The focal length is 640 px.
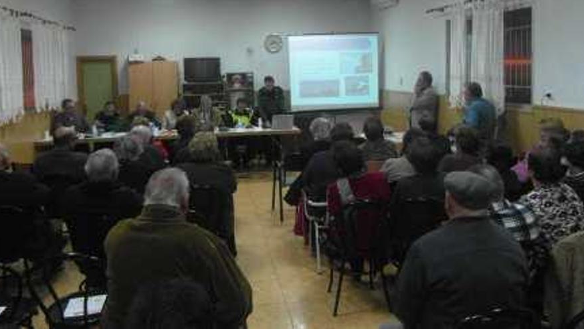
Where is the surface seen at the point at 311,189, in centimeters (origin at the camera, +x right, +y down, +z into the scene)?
(14, 19, 477)

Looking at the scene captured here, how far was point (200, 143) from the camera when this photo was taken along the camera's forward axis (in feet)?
15.7

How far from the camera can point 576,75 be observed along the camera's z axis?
19.3 feet

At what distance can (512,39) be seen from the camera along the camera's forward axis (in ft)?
23.6

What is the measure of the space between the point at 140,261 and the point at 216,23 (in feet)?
33.4

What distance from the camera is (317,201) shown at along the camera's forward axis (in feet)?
15.4

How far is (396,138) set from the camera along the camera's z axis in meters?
8.23

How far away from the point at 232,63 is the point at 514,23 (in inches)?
241

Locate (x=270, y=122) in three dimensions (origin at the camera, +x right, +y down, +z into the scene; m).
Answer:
(-0.33, -0.66, 10.02)

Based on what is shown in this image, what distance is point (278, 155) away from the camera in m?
8.69

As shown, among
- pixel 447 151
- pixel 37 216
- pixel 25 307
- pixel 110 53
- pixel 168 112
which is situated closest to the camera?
pixel 25 307

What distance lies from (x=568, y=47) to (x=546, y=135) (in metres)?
1.56

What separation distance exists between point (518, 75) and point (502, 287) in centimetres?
543

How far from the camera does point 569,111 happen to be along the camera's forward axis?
5.97 metres

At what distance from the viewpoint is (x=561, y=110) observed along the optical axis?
241 inches

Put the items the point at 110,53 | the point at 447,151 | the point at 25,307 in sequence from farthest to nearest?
the point at 110,53 → the point at 447,151 → the point at 25,307

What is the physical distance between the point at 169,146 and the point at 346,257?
4.71m

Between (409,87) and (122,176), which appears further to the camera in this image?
(409,87)

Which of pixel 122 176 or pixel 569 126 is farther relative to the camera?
pixel 569 126

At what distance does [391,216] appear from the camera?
12.6ft

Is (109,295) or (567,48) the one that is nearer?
(109,295)

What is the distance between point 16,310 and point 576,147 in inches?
121

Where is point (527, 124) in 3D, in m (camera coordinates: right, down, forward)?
(2.47, -0.42, 6.75)
